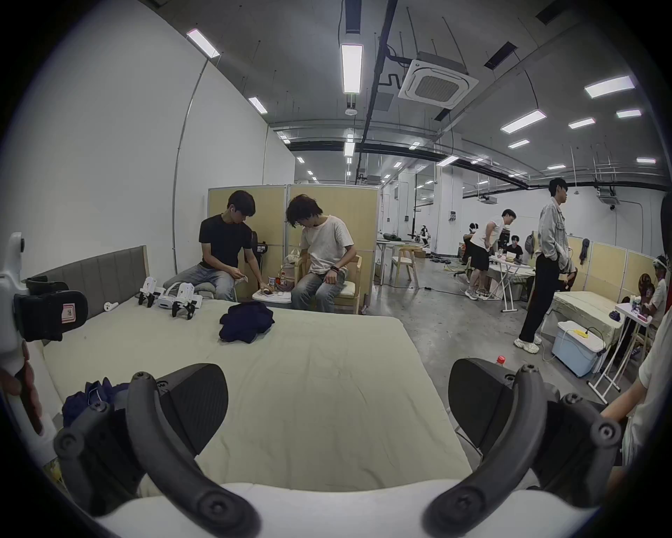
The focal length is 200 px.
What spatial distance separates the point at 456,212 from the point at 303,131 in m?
6.371

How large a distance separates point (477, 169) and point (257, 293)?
27.055 ft

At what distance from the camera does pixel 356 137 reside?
5.849m

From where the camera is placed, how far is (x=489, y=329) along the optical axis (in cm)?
181.8

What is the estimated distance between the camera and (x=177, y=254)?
164.7 cm

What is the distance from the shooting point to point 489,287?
3.036 metres

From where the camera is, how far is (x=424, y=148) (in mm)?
5835

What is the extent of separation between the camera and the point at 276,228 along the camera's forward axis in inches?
83.53

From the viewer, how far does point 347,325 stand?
3.421 ft

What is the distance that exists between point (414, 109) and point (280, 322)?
24.898 feet

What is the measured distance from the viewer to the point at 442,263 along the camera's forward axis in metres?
5.906

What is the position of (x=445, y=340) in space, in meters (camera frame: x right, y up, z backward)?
(1.065, -0.700, -1.686)

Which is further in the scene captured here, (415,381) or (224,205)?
(224,205)

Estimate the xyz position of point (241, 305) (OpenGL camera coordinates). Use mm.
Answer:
(-519, -201, -1008)

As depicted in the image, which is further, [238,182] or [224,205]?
[238,182]

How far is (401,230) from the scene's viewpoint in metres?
7.125

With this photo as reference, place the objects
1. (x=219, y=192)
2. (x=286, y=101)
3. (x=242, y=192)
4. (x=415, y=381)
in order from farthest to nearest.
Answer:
1. (x=286, y=101)
2. (x=219, y=192)
3. (x=242, y=192)
4. (x=415, y=381)

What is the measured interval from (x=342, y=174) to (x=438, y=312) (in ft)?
19.507

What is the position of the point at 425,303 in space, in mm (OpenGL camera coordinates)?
(1283, -489, -2647)

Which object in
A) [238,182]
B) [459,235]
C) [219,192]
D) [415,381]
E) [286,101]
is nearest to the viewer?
[415,381]

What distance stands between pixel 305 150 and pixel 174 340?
22.386 feet

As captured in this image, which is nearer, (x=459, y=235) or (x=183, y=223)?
(x=183, y=223)

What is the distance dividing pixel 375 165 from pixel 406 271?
15.417 feet
